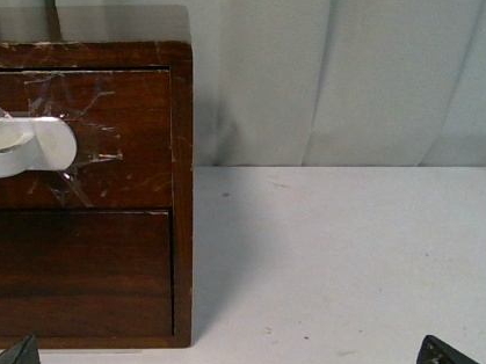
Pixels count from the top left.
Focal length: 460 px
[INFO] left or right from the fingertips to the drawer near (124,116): left
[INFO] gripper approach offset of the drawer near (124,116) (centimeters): 17.5
